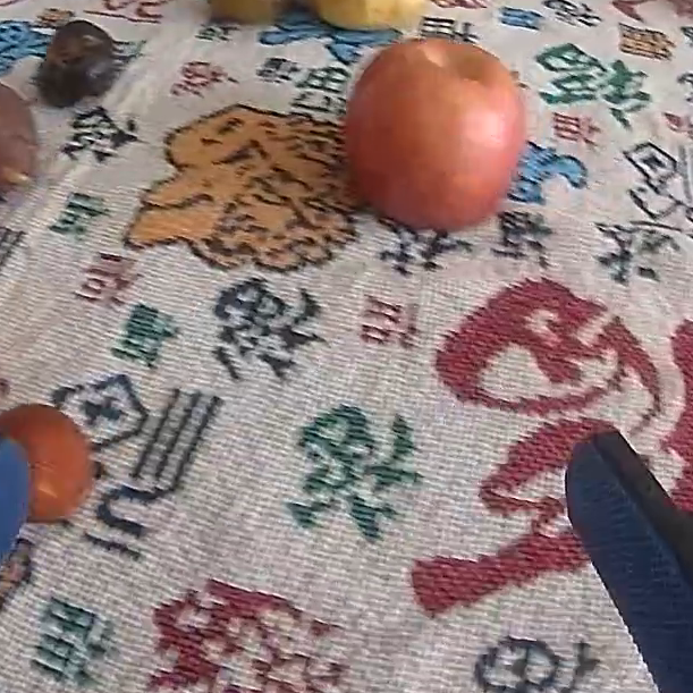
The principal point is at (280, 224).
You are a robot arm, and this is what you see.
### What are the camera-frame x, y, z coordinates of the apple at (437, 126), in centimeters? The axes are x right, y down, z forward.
(4.5, -3.7, 21.3)

